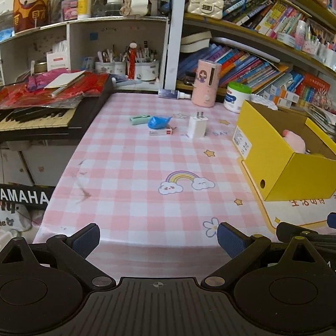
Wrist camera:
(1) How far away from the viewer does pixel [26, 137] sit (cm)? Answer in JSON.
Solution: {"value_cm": 44.6}
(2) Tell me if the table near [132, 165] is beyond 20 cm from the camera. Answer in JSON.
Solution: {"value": true}
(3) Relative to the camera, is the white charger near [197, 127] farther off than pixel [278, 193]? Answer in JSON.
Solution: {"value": true}
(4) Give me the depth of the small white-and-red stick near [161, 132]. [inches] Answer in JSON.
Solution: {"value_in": 18.3}
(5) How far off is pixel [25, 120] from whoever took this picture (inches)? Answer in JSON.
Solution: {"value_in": 17.5}
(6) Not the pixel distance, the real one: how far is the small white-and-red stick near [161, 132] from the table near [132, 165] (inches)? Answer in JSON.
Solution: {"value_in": 5.4}
